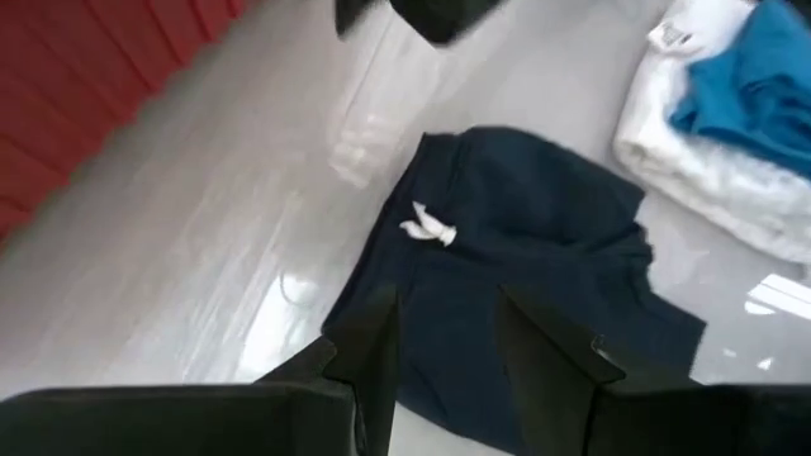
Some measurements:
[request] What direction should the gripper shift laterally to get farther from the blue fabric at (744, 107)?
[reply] left
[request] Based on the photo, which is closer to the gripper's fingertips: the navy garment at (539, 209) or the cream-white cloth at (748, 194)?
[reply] the navy garment
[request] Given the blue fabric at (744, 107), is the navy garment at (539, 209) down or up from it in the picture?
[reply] down
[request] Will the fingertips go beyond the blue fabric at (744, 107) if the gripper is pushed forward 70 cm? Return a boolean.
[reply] true
